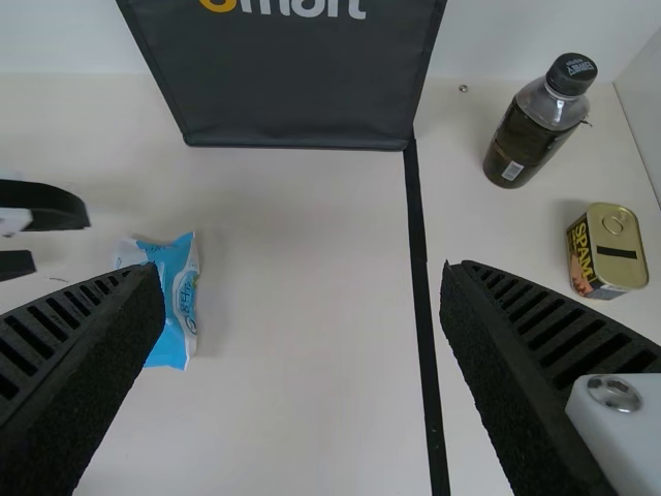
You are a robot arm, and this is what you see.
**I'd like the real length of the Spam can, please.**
Approximately 105 millimeters.

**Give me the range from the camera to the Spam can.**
Maybe 435 millimeters.

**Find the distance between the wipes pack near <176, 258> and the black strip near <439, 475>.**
My estimate is 333 millimeters.

